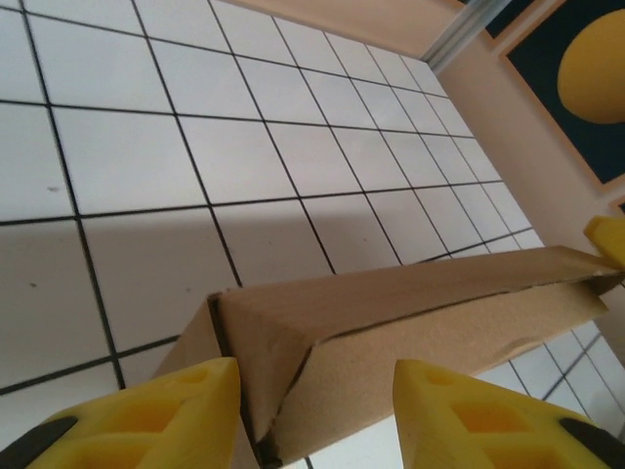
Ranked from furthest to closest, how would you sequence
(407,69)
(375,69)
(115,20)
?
(407,69) → (375,69) → (115,20)

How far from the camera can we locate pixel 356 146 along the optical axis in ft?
1.64

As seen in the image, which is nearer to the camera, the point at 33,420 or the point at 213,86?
the point at 33,420

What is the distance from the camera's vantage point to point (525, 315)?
0.19 m

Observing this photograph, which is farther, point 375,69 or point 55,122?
point 375,69

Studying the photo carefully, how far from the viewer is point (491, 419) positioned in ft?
0.23

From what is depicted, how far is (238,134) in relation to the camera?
0.39 metres

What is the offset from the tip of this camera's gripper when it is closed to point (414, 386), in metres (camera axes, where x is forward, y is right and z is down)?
(-0.017, 0.019, -0.004)

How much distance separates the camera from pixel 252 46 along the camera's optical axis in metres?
0.48

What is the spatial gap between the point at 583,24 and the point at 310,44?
0.49 meters

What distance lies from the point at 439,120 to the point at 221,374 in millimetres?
700

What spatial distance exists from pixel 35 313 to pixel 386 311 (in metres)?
0.21

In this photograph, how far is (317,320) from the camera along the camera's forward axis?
0.10m

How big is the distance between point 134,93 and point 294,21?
1.113 ft

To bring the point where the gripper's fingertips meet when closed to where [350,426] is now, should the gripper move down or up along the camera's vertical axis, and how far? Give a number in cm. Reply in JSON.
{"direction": "down", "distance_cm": 2.3}

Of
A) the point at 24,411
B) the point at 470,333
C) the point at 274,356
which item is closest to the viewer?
the point at 274,356

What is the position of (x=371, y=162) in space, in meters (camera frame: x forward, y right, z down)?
(0.500, 0.079, -0.096)

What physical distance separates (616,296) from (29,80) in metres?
0.85

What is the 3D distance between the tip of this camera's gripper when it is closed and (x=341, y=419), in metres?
0.03

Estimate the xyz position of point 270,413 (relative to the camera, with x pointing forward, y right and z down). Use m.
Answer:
(0.095, -0.010, 0.044)

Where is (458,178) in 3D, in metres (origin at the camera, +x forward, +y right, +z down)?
(0.616, 0.236, -0.093)

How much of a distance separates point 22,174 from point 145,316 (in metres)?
0.13

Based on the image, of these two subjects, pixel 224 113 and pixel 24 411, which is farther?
pixel 224 113

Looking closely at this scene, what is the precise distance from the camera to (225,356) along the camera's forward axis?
0.11 metres

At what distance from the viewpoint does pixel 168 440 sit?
2.29 inches

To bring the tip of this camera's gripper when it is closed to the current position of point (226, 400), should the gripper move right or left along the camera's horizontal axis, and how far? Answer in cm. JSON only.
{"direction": "left", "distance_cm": 1.9}

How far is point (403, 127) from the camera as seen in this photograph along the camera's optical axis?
599mm
